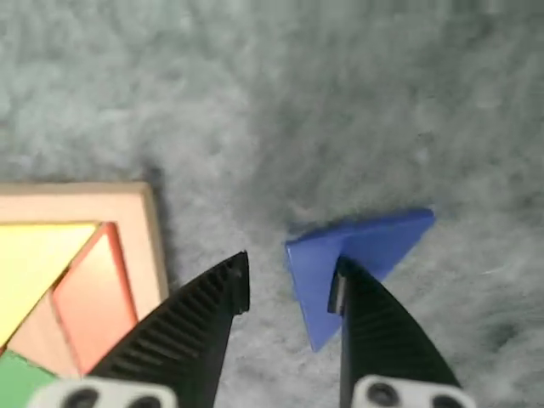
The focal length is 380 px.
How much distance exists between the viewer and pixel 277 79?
0.336 ft

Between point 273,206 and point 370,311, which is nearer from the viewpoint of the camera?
point 370,311

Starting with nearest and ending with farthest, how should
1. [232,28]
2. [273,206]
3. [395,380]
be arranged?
[395,380] < [232,28] < [273,206]

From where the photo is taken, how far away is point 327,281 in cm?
12.2

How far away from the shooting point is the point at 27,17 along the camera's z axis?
97mm

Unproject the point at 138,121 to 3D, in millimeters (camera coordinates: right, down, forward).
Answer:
(-36, -22, 109)

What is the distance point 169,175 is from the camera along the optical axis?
0.380 feet

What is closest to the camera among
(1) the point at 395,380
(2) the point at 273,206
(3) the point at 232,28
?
(1) the point at 395,380

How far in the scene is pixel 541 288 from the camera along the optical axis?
0.424ft

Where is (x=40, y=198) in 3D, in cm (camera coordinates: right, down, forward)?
(-6.6, 0.0, 11.3)

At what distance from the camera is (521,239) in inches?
4.75

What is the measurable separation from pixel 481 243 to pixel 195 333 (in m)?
0.092

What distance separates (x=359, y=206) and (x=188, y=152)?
5.4cm

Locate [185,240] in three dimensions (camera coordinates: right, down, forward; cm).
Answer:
(-2.7, 1.4, 12.7)

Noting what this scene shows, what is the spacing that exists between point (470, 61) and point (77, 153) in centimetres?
11.0

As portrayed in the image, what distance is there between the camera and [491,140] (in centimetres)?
10.7

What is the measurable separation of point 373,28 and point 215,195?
6.3cm

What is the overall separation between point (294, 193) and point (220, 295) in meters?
0.037

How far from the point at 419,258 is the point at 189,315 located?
0.076 m

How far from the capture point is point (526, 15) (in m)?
0.093

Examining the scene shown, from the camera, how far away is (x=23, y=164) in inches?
4.56
